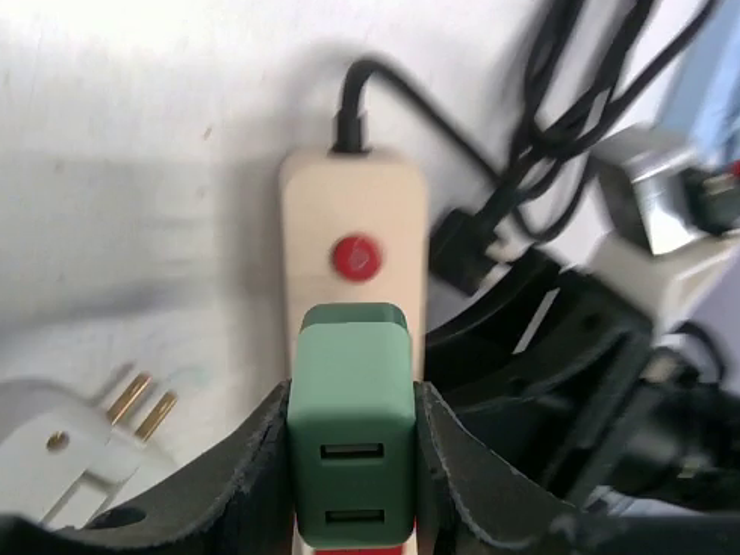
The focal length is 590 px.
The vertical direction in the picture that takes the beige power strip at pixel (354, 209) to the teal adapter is down.
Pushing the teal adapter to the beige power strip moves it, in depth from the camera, farther
